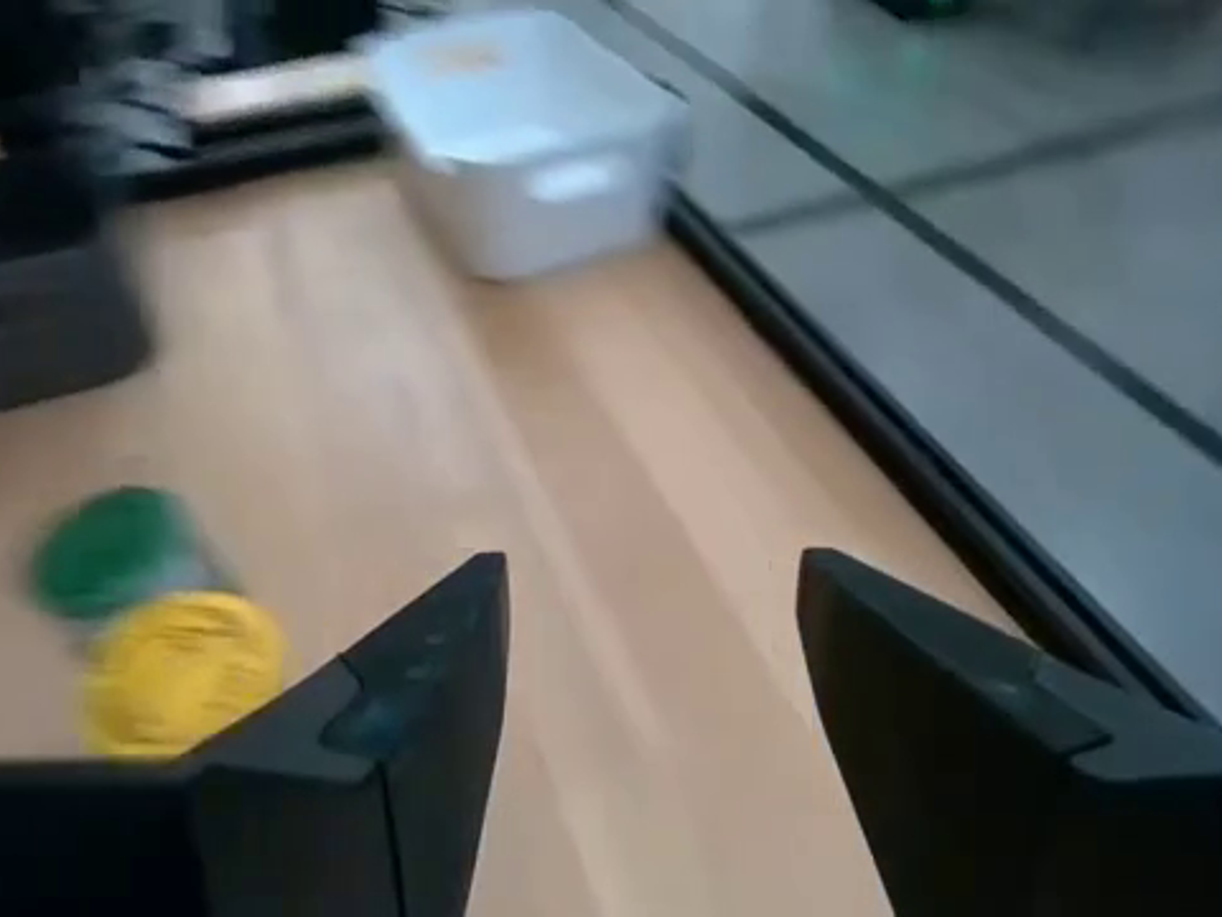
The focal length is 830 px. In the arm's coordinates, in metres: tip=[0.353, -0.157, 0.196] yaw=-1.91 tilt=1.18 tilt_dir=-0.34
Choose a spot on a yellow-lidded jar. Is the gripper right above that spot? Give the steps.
Yellow-lidded jar: at (182, 668)
Where the gripper would land: below the image
Gap right in the image: about -0.105 m
Gap up in the image: about 0.047 m
Image right, in the arm's axes = (cos(yaw), sin(yaw)) = (cos(-1.91), sin(-1.91)) = (-0.333, -0.943)
Image up, in the arm's axes = (-sin(yaw), cos(yaw)) = (0.943, -0.333)
Move = gap right * image right + gap up * image up = -0.105 * (-0.333, -0.943) + 0.047 * (0.943, -0.333) = (0.079, 0.083) m
Target = tip + move = (0.353, -0.157) + (0.079, 0.083) = (0.432, -0.074) m
Distance to move = sqrt(0.079^2 + 0.083^2) = 0.115 m
Lined up (within 0.02 m)? 0.115 >= 0.02, so no
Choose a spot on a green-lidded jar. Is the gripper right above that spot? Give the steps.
Green-lidded jar: at (110, 551)
Where the gripper would land: below the image
Gap right in the image: about -0.137 m
Gap up in the image: about 0.084 m
Image right, in the arm's axes = (cos(yaw), sin(yaw)) = (cos(-1.91), sin(-1.91)) = (-0.333, -0.943)
Image up, in the arm's axes = (-sin(yaw), cos(yaw)) = (0.943, -0.333)
Move = gap right * image right + gap up * image up = -0.137 * (-0.333, -0.943) + 0.084 * (0.943, -0.333) = (0.125, 0.101) m
Target = tip + move = (0.353, -0.157) + (0.125, 0.101) = (0.478, -0.056) m
Distance to move = sqrt(0.125^2 + 0.101^2) = 0.161 m
Lined up (within 0.02 m)? 0.161 >= 0.02, so no
